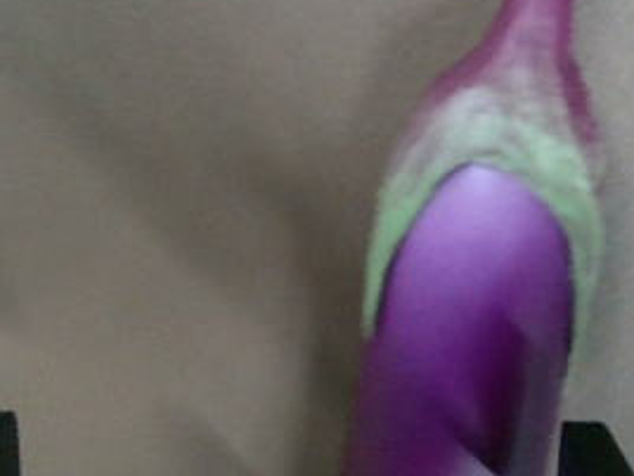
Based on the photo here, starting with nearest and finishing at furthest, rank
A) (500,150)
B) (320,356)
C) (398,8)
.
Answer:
(500,150) → (398,8) → (320,356)

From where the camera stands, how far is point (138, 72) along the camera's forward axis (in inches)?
6.78

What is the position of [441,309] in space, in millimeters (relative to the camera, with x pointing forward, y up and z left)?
(137, -10, -18)

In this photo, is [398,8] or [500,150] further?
[398,8]

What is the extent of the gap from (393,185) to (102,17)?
2.66 inches

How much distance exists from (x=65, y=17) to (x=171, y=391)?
78mm

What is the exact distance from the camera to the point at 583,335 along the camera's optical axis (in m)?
0.175

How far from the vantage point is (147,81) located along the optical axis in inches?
6.79

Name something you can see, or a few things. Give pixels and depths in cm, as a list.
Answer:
- eggplant (460, 425): 14.1 cm

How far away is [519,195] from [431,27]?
4.3 centimetres

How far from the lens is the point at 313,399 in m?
0.189

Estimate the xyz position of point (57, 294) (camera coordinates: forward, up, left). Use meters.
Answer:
(0.191, -0.011, 0.052)

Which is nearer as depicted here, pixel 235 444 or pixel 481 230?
pixel 481 230

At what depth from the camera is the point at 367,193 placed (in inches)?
6.81

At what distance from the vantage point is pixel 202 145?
17.5 cm

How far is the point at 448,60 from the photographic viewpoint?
0.533 feet

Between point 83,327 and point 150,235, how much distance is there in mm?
26

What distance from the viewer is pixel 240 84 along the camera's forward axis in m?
0.170
